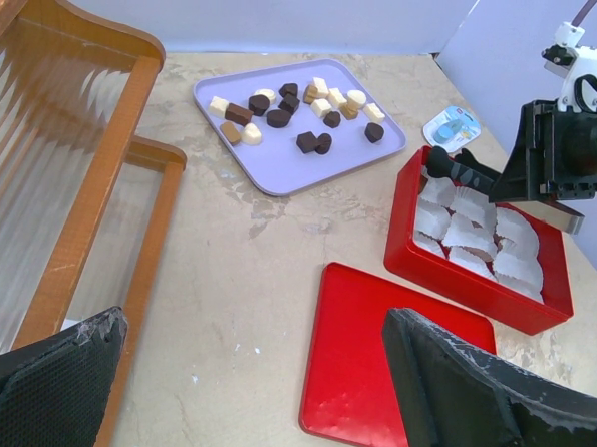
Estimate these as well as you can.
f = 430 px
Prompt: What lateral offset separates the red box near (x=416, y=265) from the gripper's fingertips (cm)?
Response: right by 17.2 centimeters

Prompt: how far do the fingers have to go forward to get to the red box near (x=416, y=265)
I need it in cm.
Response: 26.6 centimeters

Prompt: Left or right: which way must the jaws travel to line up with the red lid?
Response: right

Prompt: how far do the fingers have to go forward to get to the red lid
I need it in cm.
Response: 10.1 centimeters

